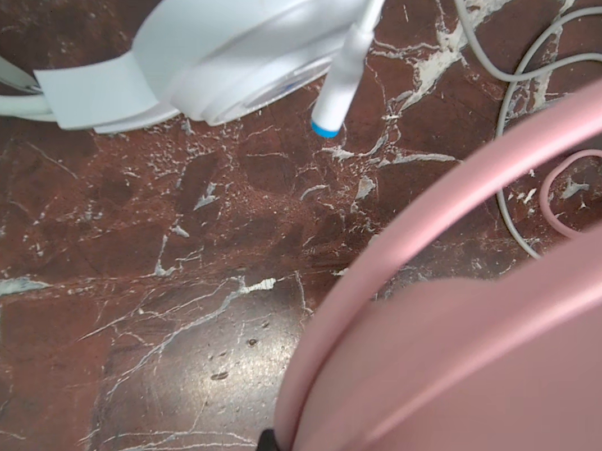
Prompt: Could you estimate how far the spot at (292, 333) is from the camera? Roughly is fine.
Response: 23 cm

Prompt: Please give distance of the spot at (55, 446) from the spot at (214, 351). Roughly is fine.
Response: 9 cm

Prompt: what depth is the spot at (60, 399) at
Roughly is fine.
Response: 19 cm

